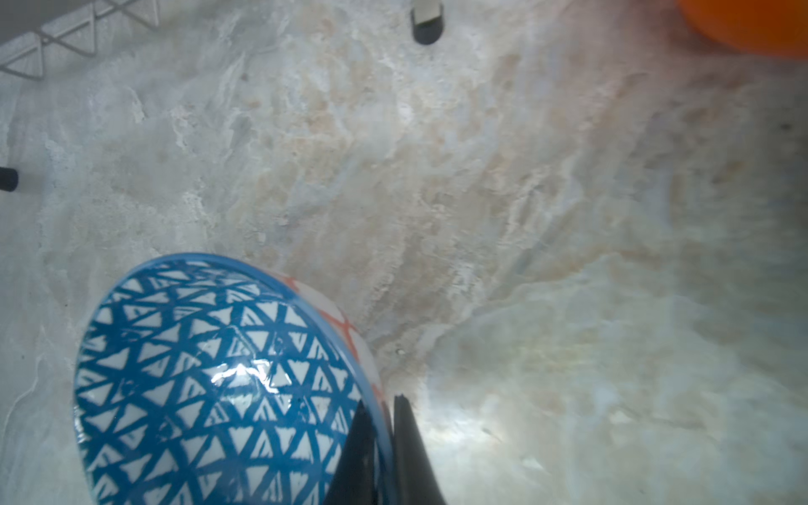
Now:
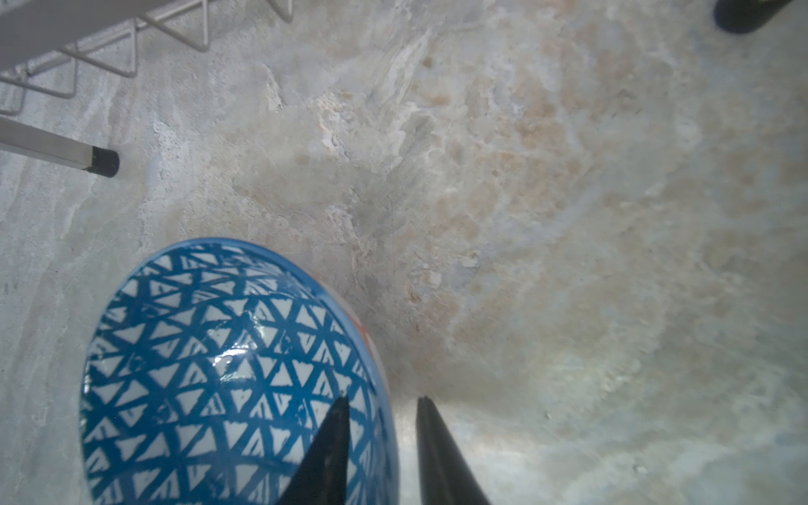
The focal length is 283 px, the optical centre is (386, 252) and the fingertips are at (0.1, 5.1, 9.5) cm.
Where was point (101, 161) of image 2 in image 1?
[3, 179]
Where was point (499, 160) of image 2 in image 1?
[296, 144]
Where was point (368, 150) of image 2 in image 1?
[209, 146]
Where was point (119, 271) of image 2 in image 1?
[24, 272]
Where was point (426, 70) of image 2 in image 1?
[244, 83]
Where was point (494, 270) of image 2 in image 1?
[299, 225]
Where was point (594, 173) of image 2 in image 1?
[354, 146]
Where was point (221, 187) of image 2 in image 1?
[102, 188]
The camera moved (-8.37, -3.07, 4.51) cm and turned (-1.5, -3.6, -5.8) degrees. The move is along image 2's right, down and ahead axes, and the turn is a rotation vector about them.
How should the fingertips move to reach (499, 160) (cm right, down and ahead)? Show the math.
Match in image 1: (296, 144)
Lens distortion: small
With the camera's turn undone = (296, 144) rotated by (1.5, 3.6, 5.8) degrees = (326, 130)
Disparity in x = 326 - 499 = -173 px
Pixels from centre = 326 - 386 = -60 px
Depth = (focal length · move right - pixels from centre · move ahead) / disparity = (283 · (-8.37) - (-60) · 4.51) / (-173) = (-2368.71 - (-270.6)) / (-173) = -2098.11 / (-173) = 12.1 cm
Right of the camera ≈ 4.8 cm
Down from the camera ≈ -3.7 cm
Offset = (right, down, depth) - fingertips = (4.8, -3.7, 12.1) - (0.1, 5.1, 9.5) = (4.7, -8.8, 2.6) cm
Between the fingers? no
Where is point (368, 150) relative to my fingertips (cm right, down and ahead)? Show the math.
Match in image 1: (209, 146)
Lens distortion: small
With the camera's turn undone = (209, 146) rotated by (1.5, 3.6, 5.8) degrees = (243, 125)
Disparity in x = 243 - 368 = -125 px
Pixels from centre = 243 - 386 = -143 px
Depth = (focal length · move right - pixels from centre · move ahead) / disparity = (283 · (-8.37) - (-143) · 4.51) / (-125) = (-2368.71 - (-644.93)) / (-125) = -1723.78 / (-125) = 13.8 cm
Right of the camera ≈ -0.9 cm
Down from the camera ≈ -4.7 cm
Offset = (right, down, depth) - fingertips = (-0.9, -4.7, 13.8) - (0.1, 5.1, 9.5) = (-1.0, -9.8, 4.3) cm
Between the fingers? no
